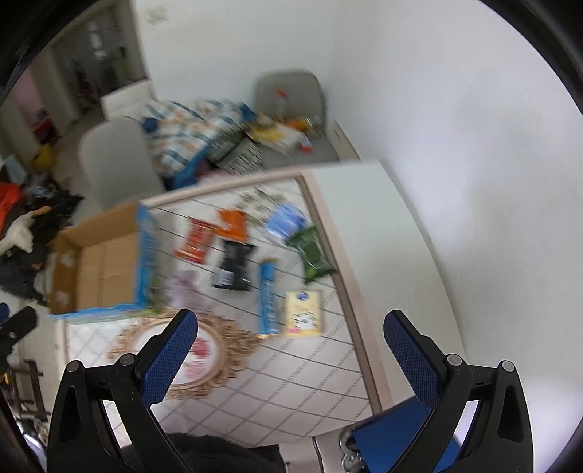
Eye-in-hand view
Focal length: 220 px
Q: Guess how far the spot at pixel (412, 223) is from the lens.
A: 0.574 m.
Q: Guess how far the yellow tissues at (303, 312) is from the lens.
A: 0.412 m.
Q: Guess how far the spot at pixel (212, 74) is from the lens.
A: 0.847 m.
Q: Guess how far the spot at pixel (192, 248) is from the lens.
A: 0.478 m.
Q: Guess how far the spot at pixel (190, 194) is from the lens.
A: 0.577 m.
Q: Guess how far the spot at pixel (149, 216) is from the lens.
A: 0.465 m.
